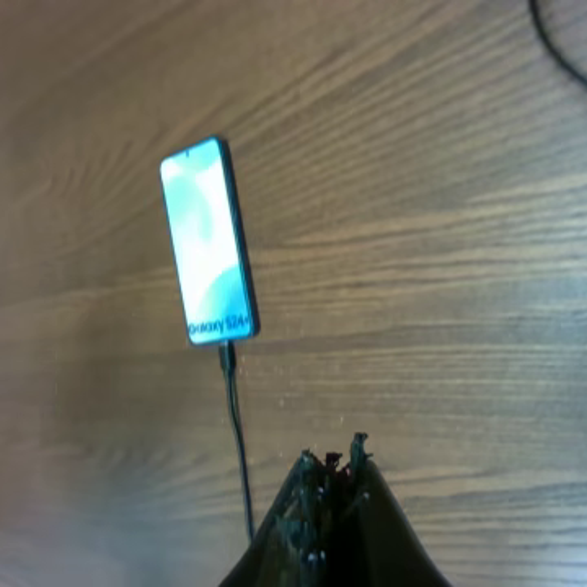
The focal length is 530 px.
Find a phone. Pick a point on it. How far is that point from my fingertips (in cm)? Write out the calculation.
Where the fingertips would meet: pixel (347, 485), depth ≈ 9.5 cm
Phone: pixel (201, 206), depth ≈ 42.2 cm
Ahead = object depth - fingertip depth = 42.2 - 9.5 = 32.7 cm
Right of the fingertips ≈ -11.7 cm
Down from the fingertips ≈ -10.3 cm
Straight-line distance = sqrt(ahead^2 + right^2 + down^2) = sqrt(32.7^2 + (-11.7)^2 + (-10.3)^2) = 36.2 cm
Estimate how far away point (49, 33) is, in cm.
52.9
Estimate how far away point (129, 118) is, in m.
0.472
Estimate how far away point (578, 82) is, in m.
0.279
